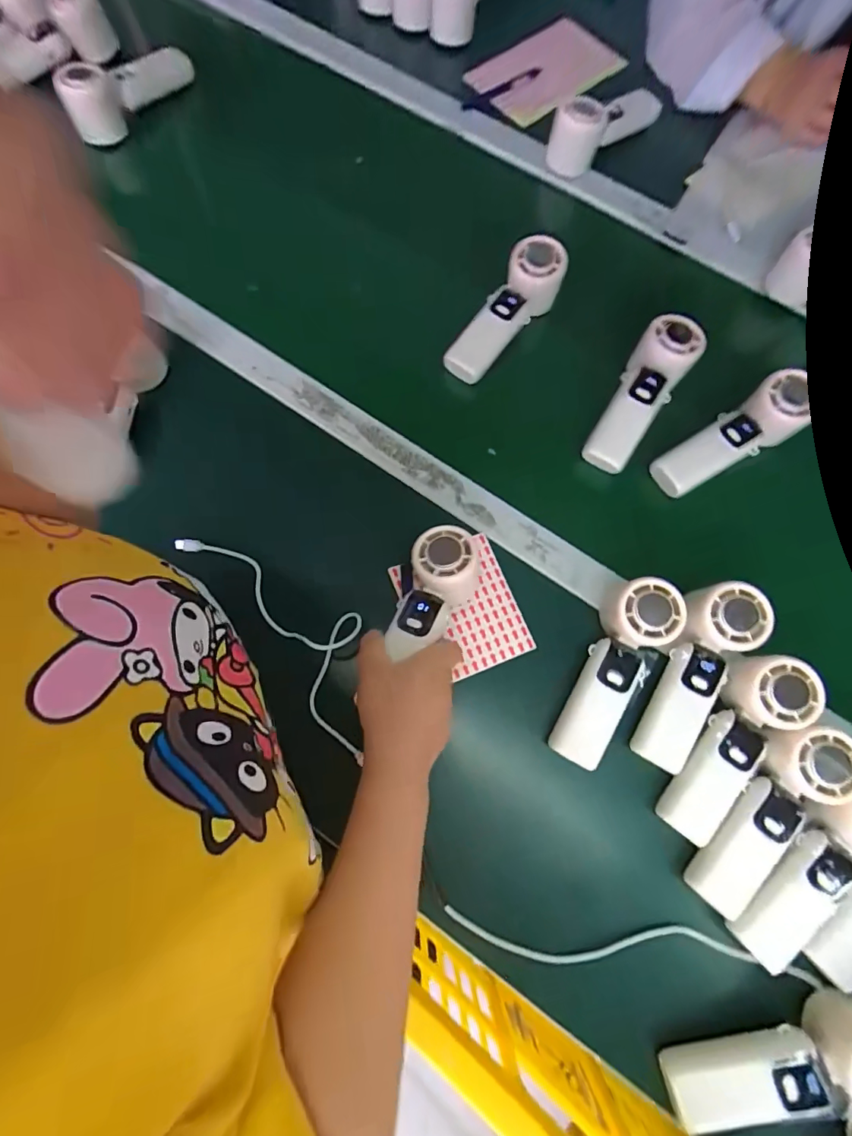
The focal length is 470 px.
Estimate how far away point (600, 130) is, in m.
0.57
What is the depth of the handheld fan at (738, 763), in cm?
38.4
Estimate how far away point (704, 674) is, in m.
0.38
